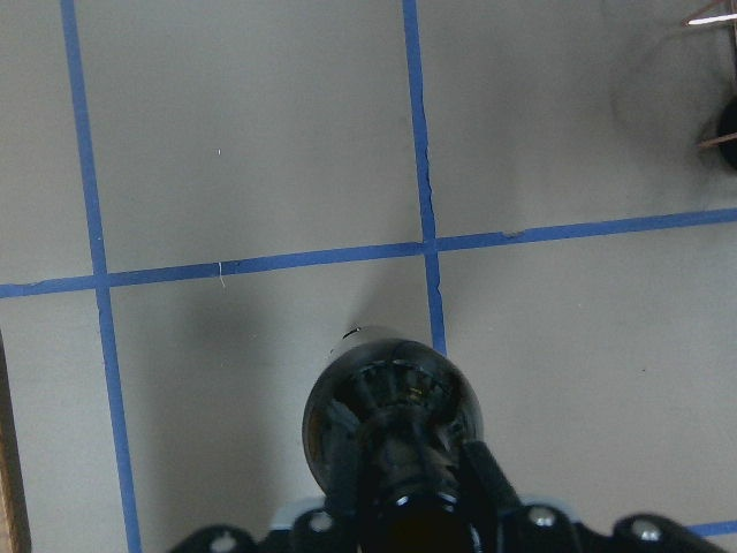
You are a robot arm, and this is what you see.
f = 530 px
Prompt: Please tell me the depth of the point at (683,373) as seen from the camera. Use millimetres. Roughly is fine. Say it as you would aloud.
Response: four hundred one millimetres

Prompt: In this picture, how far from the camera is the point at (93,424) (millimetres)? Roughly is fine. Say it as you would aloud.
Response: three hundred ninety-two millimetres

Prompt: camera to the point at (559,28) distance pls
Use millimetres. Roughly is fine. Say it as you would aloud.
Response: three hundred eighty-four millimetres

